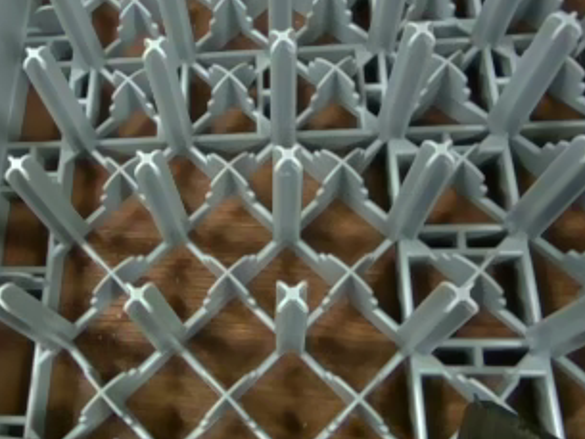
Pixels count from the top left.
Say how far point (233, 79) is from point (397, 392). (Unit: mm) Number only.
171
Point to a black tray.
no black tray in this image
